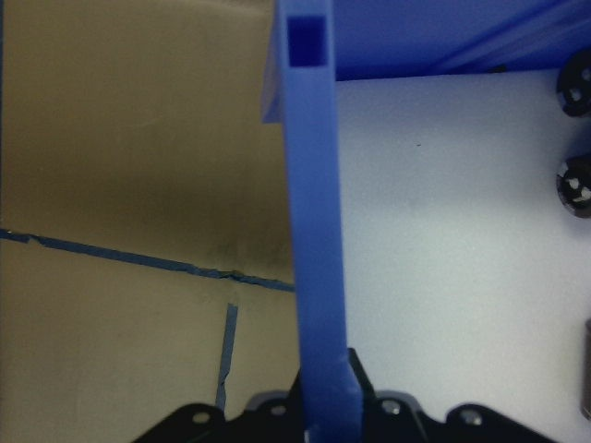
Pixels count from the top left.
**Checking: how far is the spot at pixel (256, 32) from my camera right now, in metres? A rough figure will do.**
0.36 metres

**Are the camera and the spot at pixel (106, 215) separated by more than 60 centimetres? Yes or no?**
no

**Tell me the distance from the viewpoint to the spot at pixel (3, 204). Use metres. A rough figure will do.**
0.41 metres

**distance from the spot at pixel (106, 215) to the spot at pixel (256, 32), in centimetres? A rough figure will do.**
22 centimetres

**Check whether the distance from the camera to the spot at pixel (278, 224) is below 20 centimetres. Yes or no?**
no

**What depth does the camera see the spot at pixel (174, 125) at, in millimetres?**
382 millimetres

